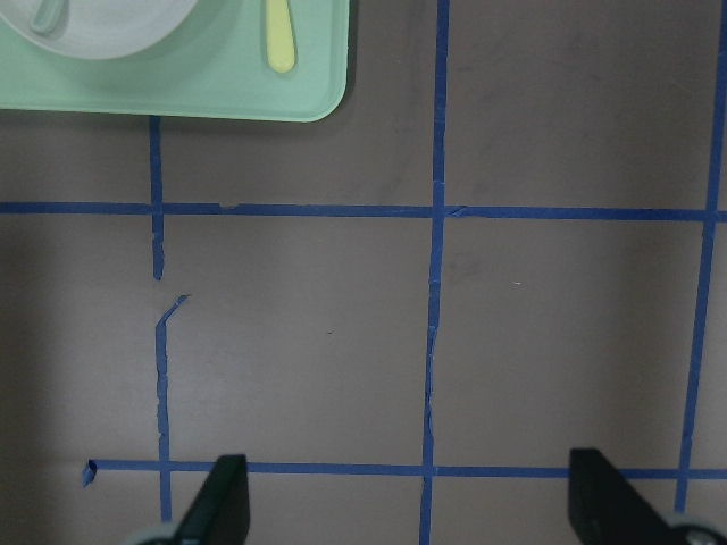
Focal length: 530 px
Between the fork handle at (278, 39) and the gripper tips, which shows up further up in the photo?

the fork handle at (278, 39)

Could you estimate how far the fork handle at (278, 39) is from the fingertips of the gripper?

38.7 cm

